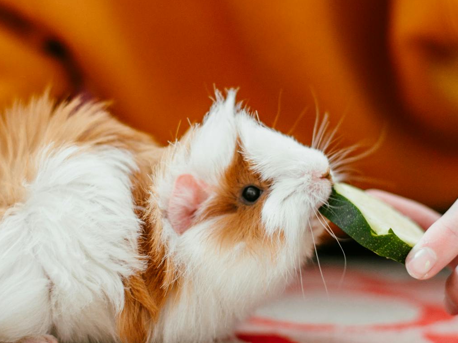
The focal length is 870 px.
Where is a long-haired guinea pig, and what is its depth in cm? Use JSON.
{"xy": [124, 228], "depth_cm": 43.9}
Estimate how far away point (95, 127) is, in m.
0.476
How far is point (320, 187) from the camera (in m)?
0.451
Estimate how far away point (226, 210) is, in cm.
45.6
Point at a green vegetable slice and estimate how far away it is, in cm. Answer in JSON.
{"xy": [371, 222], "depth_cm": 41.2}
